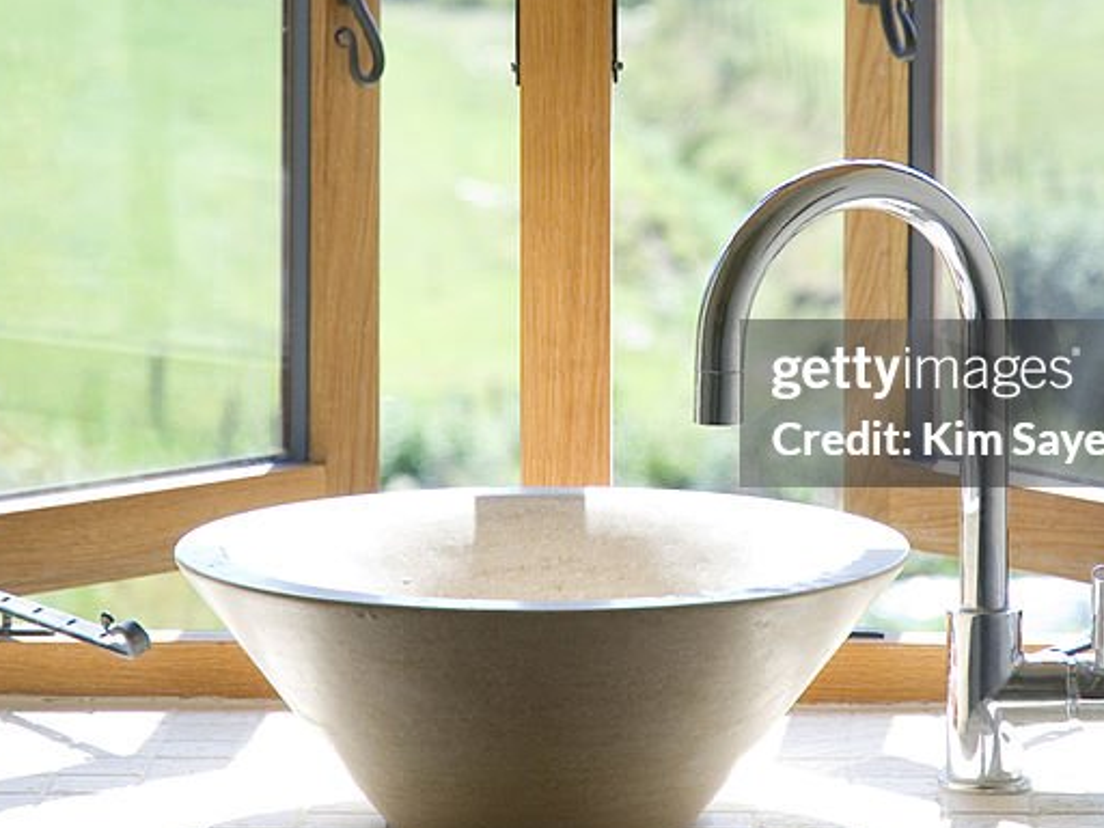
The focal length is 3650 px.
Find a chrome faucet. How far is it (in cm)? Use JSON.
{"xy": [986, 606], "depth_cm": 213.1}
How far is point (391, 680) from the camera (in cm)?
197.4
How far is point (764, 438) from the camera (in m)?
2.43
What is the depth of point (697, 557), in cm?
218.2
